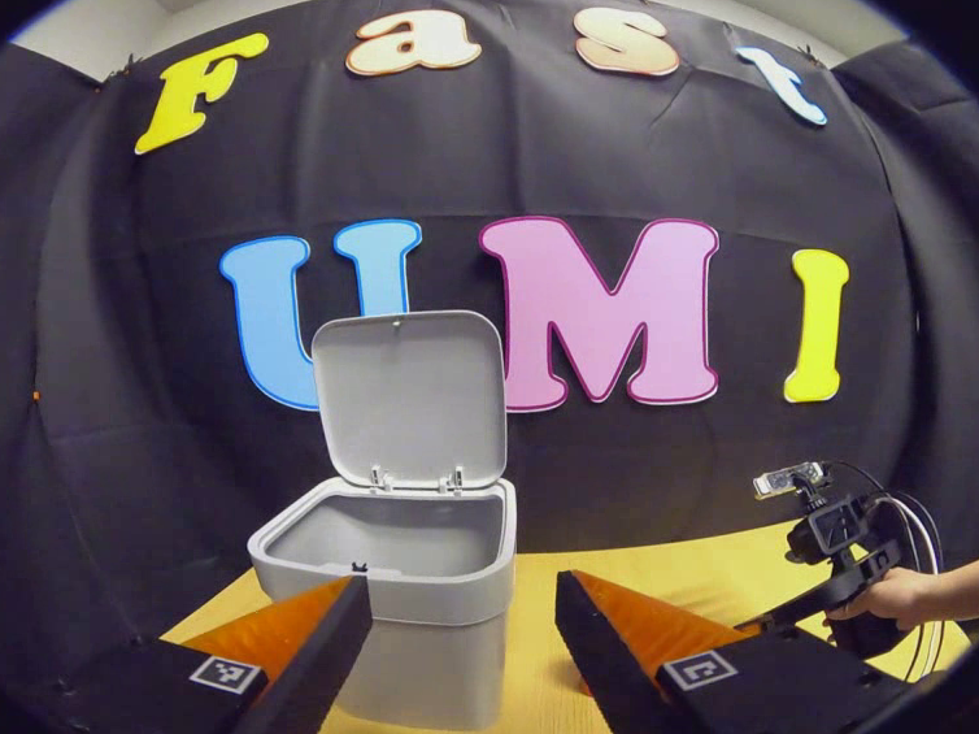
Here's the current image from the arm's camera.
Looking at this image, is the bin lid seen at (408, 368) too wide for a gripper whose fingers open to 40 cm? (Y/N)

N

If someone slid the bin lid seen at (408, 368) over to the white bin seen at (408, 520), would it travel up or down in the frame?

down

